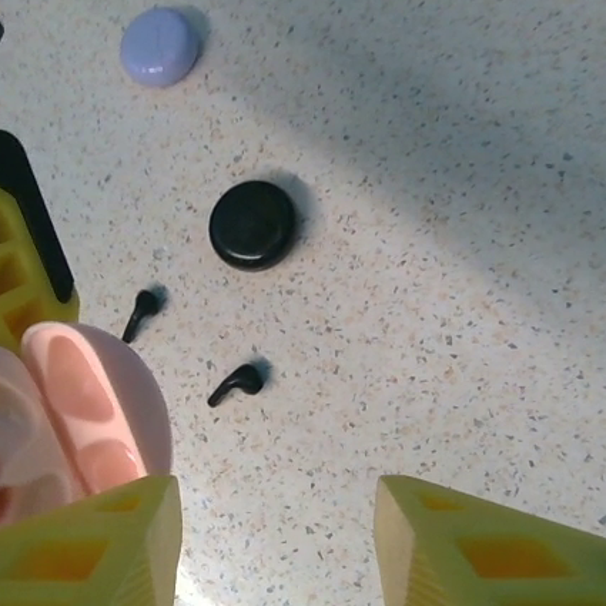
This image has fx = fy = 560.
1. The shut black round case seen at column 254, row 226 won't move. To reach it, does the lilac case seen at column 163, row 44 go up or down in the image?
down
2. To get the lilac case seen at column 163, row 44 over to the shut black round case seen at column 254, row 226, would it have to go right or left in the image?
right
